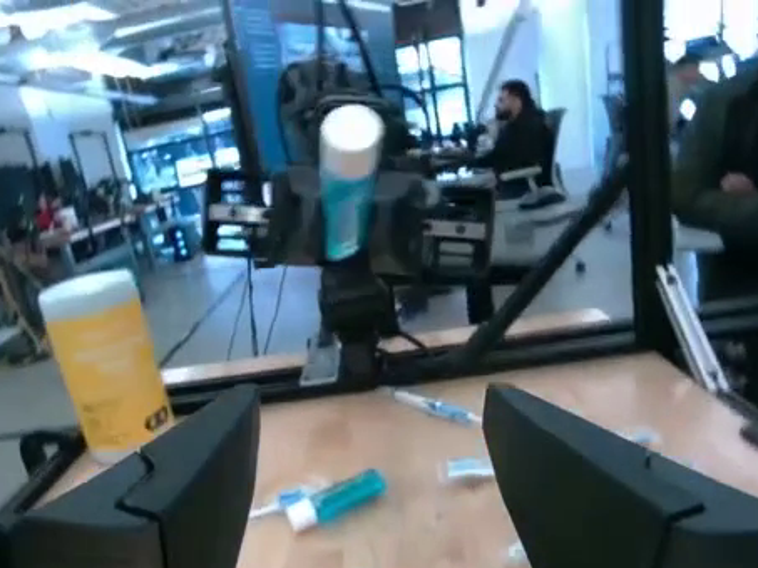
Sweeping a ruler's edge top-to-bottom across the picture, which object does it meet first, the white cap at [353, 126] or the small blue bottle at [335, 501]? the white cap
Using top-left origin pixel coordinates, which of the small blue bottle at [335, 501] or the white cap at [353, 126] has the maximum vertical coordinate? the small blue bottle
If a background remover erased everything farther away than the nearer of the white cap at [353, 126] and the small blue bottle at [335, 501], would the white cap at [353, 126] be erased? no
